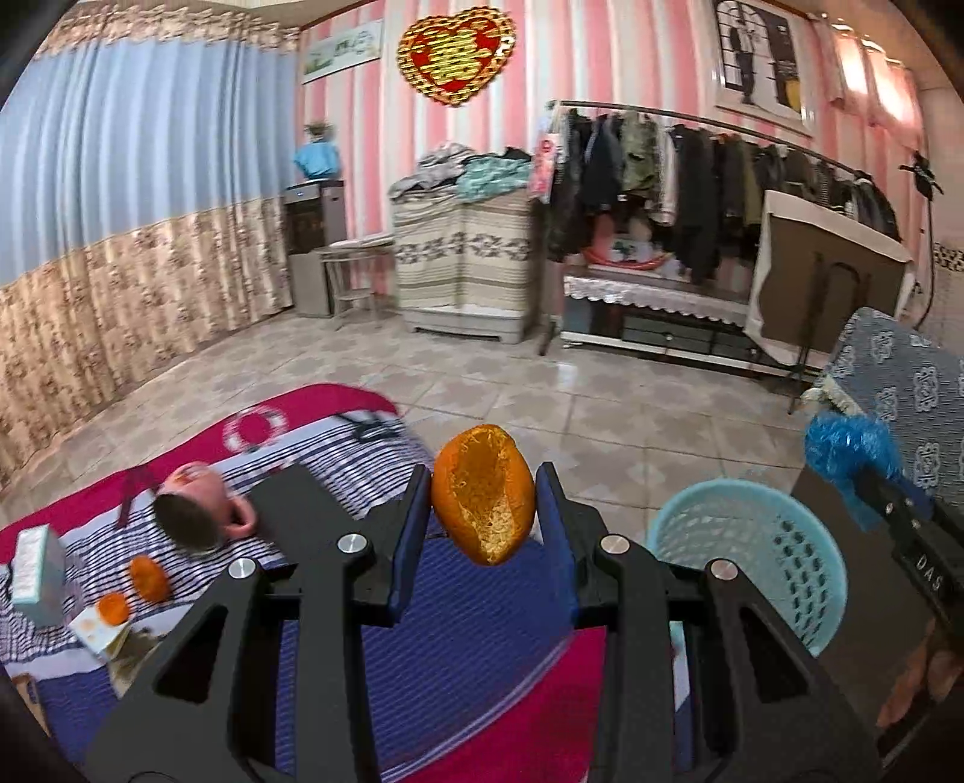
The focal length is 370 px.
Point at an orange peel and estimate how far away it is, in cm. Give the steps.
Location: (484, 494)
Edges: (439, 521), (530, 471)
Apparent span = sqrt((530 - 439)^2 + (521 - 471)^2) = 104 px
Actual span ≈ 3.2 cm
Distance from the camera = focal length * actual span / apparent span = 370 * 3.2 / 104 = 11.4 cm
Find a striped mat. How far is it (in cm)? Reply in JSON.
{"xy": [452, 642], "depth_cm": 21.5}
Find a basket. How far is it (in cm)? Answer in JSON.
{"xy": [748, 542], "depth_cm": 35.3}
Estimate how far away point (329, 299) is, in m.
2.496
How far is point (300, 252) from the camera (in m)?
2.413
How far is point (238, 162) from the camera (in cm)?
183.2
